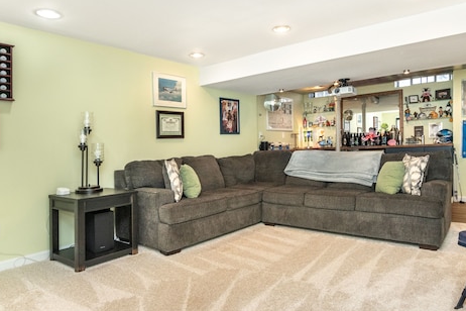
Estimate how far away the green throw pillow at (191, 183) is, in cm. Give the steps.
Edge pixels: (186, 163), (191, 198)
Physical size ≈ 37.7 cm
Size in pixels = √((191 - 186)² + (198 - 163)²) = 35 px
Focal length ≈ 340 px
Distance = focal length · physical size / size in pixels = 340 · 37.7 / 35 = 366.2 cm
